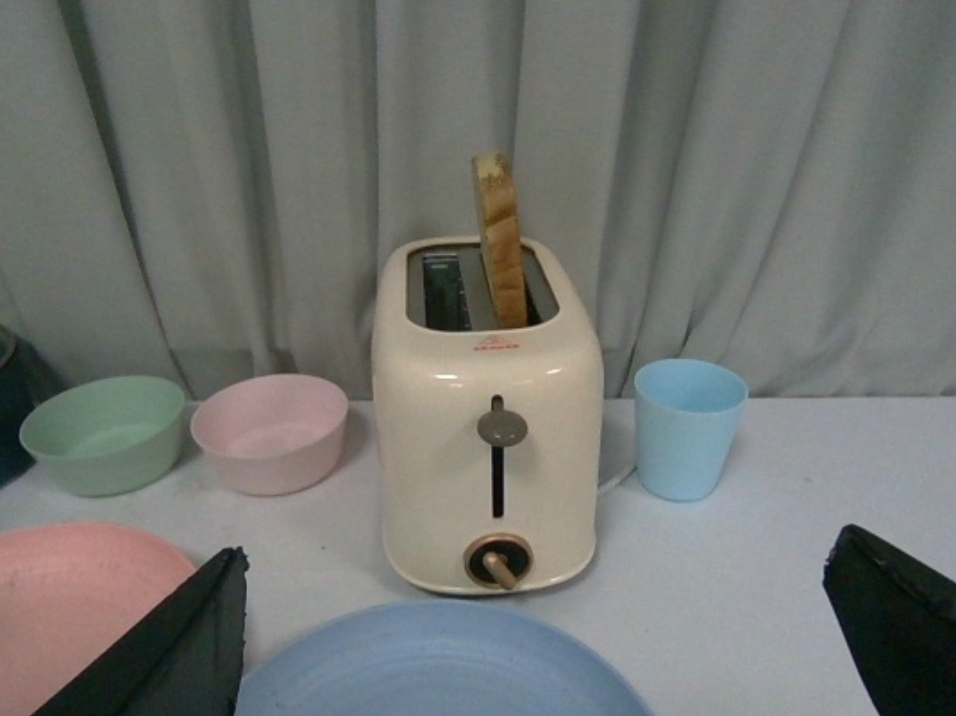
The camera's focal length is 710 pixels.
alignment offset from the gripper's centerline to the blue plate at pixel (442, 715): Left 0.013 metres / down 0.250 metres.
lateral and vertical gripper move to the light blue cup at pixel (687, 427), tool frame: Right 0.145 metres / down 0.184 metres.
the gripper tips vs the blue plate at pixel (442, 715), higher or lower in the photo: Higher.
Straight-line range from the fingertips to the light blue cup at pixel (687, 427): 0.394 metres.
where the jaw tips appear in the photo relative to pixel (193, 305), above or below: Below.
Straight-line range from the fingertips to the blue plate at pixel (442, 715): 0.293 metres.
